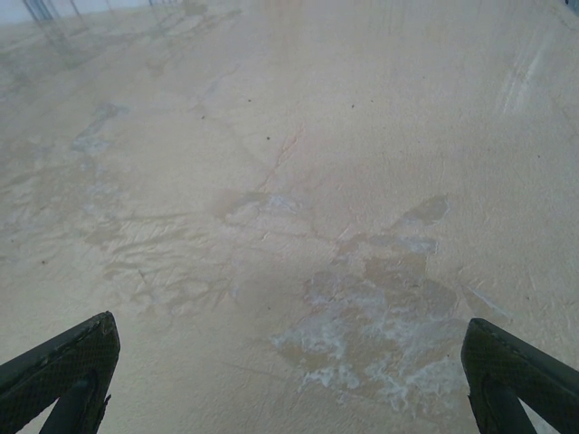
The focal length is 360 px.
Prompt: Depth estimate for pixel x=332, y=361, please. No need to be exact. Tell me briefly.
Response: Maybe 147 millimeters.

Prompt: I want to know how far pixel x=191, y=99 is from the camera. No need to be exact. Tell me briefly.
Response: 272 millimeters or so.

Prompt: What's the front-to-back distance from pixel x=26, y=277 to pixel x=460, y=46, relative to the camera? No need to be exact. Tell me briefly.
Response: Pixel x=460, y=46 is 84 millimeters farther back.

Prompt: Work out whether pixel x=227, y=317 or pixel x=124, y=50 is the more distant one. Tell me briefly.
Response: pixel x=124, y=50

Prompt: For the log: distance between pixel x=124, y=50 and pixel x=332, y=361? No need to be exact. Tell me briefly.
Response: Roughly 337 millimeters.

Prompt: From the camera, how far is pixel x=441, y=365? No need to be exact. Tell me briefly.
Response: Close to 141 millimeters.

